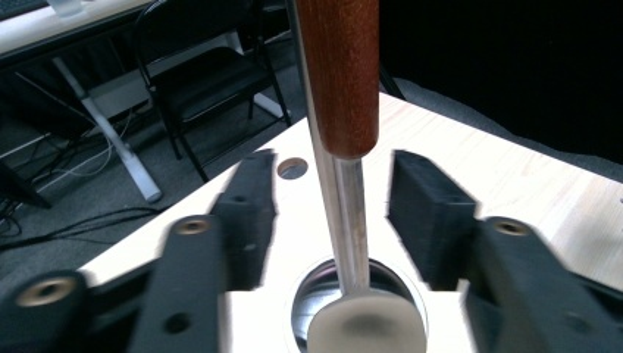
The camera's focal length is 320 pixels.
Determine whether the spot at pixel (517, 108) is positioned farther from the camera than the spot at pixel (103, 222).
Nope

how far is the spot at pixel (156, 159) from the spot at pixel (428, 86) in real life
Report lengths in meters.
About 1.39 metres

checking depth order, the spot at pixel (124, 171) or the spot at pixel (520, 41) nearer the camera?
The spot at pixel (520, 41)

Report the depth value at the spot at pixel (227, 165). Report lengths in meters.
About 1.56 metres

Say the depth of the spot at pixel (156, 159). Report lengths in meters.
About 1.67 metres

